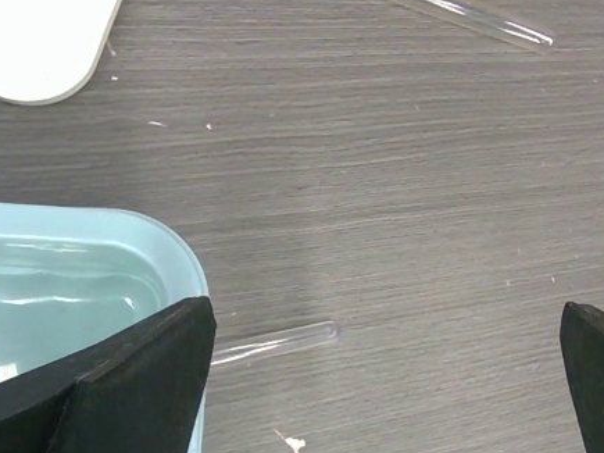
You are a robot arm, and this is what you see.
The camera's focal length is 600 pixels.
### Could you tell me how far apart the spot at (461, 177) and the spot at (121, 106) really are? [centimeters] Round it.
21 cm

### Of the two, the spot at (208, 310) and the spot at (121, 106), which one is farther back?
The spot at (121, 106)

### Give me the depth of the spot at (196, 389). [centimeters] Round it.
14 cm

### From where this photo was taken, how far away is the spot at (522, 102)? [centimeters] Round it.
39 cm

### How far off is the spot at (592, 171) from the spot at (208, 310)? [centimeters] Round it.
34 cm

